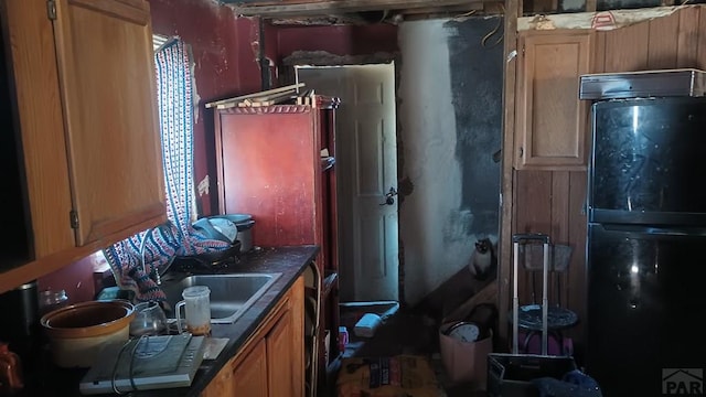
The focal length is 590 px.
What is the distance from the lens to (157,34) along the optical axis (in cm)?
251

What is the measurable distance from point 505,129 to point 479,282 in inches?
51.4

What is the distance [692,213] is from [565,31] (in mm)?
1133

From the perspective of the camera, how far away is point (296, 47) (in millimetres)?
4145

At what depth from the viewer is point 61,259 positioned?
1.35 m

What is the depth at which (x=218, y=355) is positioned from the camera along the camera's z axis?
1.58 m

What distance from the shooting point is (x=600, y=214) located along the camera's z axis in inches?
108

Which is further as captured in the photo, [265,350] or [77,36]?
[265,350]

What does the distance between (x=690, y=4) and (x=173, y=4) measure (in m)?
2.58

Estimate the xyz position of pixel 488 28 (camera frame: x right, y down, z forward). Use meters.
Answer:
(0.90, -1.14, 3.93)

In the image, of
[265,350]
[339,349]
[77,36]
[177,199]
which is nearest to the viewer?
[77,36]

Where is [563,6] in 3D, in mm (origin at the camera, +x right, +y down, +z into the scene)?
(1160, -1062, 3242)

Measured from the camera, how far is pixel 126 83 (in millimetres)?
1623

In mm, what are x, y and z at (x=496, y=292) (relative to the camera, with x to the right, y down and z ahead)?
(928, 608, 3789)

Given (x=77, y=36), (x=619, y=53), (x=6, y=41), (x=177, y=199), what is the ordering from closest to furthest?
(x=6, y=41) < (x=77, y=36) < (x=177, y=199) < (x=619, y=53)

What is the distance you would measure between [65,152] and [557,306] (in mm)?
2903

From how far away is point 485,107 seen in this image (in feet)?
13.2

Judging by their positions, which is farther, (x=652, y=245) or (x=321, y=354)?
(x=321, y=354)

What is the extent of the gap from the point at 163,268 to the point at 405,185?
7.19 feet

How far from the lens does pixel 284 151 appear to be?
2.97m

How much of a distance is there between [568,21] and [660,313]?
1557 millimetres

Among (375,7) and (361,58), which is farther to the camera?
(361,58)

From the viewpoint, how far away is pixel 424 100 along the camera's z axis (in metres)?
4.13
